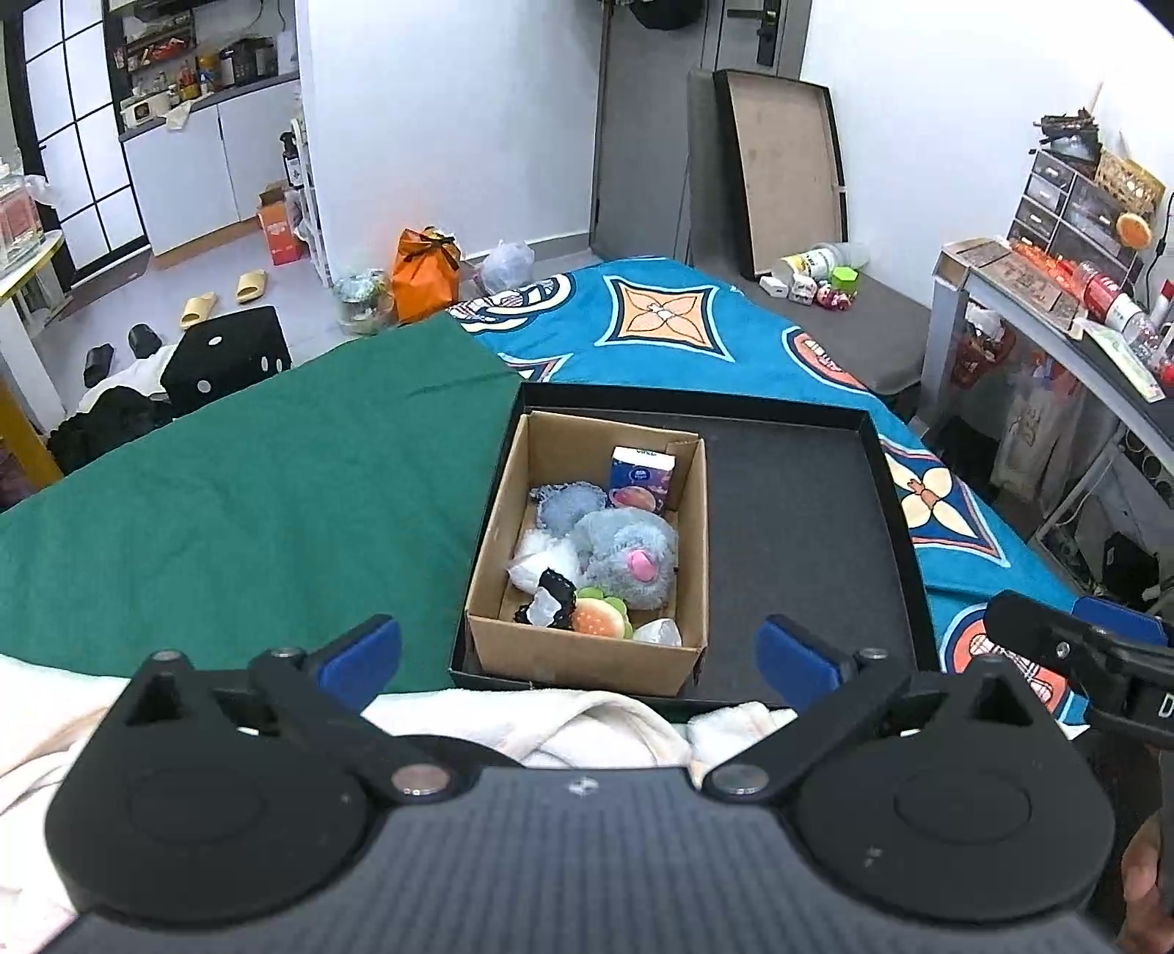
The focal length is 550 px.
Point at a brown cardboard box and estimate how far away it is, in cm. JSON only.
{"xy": [556, 448], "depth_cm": 45.9}
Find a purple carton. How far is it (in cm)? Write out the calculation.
Pixel: (642, 475)
Edges: (610, 473), (669, 485)
Apparent span = √((669 - 610)² + (485 - 473)²) = 60 px
Physical span ≈ 4.9 cm
Distance = focal length × physical span / apparent span = 550 × 4.9 / 60 = 44.9 cm
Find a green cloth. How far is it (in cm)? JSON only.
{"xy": [323, 498], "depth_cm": 51.2}
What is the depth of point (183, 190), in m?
1.695
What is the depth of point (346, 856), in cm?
4.3
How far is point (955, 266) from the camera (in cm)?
47.5
